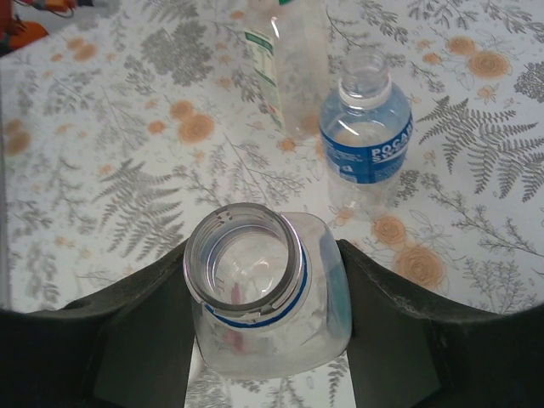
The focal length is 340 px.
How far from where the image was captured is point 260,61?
302 mm

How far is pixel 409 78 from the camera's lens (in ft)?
1.247

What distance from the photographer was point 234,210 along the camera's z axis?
11.9cm

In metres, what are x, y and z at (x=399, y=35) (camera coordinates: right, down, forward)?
(0.157, -0.210, 0.415)

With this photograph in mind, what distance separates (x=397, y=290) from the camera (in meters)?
0.087

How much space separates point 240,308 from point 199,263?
2.3 cm

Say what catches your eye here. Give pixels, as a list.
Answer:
- short blue-tinted clear plastic bottle (280, 336)

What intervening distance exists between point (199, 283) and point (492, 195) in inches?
11.64

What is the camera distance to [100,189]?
0.393m

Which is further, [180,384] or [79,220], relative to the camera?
[79,220]

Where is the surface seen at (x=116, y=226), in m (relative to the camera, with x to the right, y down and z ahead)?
(-0.173, 0.026, 0.365)

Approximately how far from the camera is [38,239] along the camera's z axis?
14.89 inches

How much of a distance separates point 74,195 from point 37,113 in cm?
18.6

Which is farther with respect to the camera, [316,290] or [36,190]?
[36,190]

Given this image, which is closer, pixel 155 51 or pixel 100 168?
pixel 100 168

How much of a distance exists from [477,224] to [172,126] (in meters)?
0.351

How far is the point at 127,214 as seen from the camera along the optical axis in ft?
1.212

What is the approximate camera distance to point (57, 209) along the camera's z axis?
393 mm
